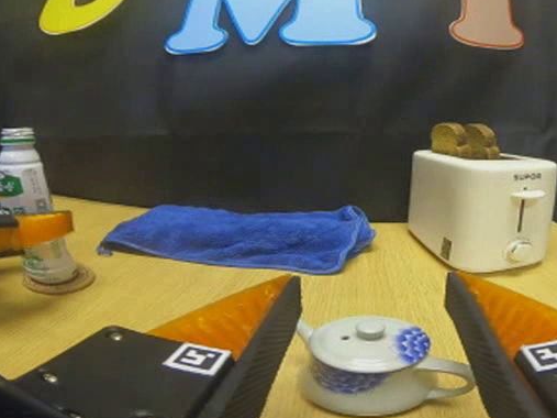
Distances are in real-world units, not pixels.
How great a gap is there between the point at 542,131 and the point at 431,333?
512mm

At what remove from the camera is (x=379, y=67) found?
484mm

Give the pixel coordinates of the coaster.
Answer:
[57,281]

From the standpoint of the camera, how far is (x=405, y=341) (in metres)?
0.16

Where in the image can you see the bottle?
(30, 205)

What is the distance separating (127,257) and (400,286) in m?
0.36

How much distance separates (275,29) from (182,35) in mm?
174

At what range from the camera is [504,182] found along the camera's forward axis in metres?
0.31

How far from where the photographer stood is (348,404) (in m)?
0.16

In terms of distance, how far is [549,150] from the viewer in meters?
0.48

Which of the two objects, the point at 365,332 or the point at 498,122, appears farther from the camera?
the point at 498,122

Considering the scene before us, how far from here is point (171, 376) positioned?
7.0cm

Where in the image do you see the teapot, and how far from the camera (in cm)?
[376, 364], 14.8 cm

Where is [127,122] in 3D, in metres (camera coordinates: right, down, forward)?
(-0.314, -0.180, 0.594)

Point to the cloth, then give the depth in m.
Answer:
(240, 238), 0.442 m

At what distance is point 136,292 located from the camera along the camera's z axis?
0.34m

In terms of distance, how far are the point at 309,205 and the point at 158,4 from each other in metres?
0.54

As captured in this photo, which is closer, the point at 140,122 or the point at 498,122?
the point at 498,122

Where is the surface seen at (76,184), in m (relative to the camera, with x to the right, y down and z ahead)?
(-0.510, -0.046, 0.690)

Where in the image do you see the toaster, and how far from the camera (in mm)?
(481,205), 326 mm

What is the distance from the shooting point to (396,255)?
44.0 centimetres

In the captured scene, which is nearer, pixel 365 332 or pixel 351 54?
pixel 365 332
